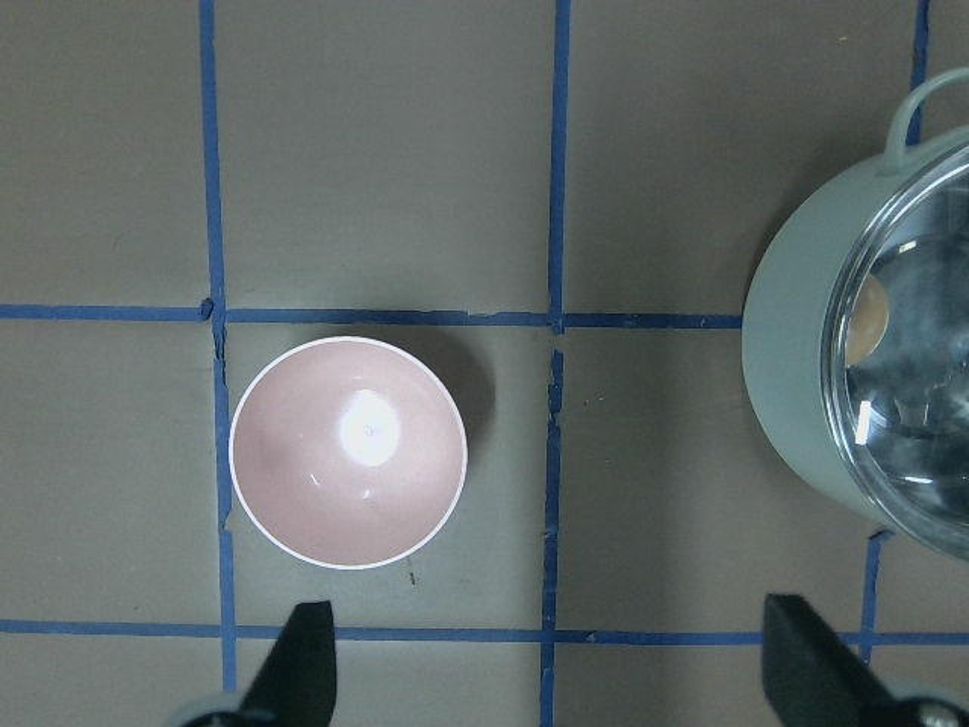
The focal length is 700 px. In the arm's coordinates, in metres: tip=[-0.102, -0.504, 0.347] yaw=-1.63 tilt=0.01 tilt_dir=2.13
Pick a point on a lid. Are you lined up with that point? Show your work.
Lid: at (897, 326)
Going straight down, the gripper lands at: (512, 390)
Error right in the picture ≈ 0.250 m
Error up in the picture ≈ 0.047 m
Picture right, in the arm's axes = (cos(yaw), sin(yaw)) = (cos(-1.63), sin(-1.63)) = (-0.059, -0.998)
Picture up, in the arm's axes = (-sin(yaw), cos(yaw)) = (0.998, -0.059)
Move = error right × picture right + error up × picture up = 0.250 × (-0.059, -0.998) + 0.047 × (0.998, -0.059) = (0.032, -0.252) m
Goal = tip + move = (-0.102, -0.504) + (0.032, -0.252) = (-0.070, -0.756) m
Distance to move = √(0.032² + (-0.252)²) = 0.254 m
Lined up (within 0.02 m)? 0.254 ≥ 0.02, so no
